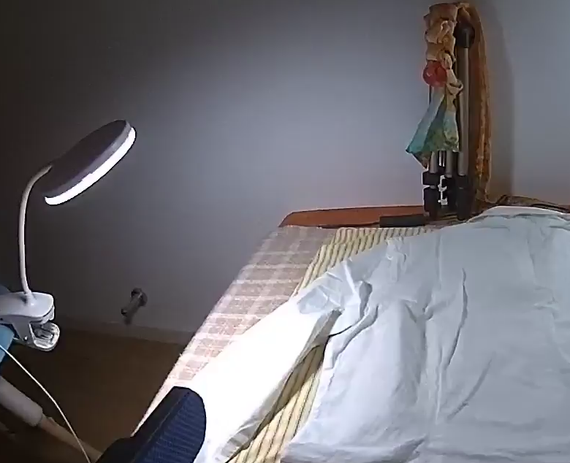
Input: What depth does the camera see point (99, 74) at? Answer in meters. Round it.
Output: 0.83 m
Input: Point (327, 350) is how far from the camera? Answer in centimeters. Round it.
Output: 45 cm
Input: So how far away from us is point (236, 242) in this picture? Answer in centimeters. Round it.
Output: 91 cm
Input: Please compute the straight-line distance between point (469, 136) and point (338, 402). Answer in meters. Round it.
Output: 0.44 m
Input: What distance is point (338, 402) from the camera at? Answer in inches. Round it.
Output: 15 in
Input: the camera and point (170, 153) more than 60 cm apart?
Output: yep
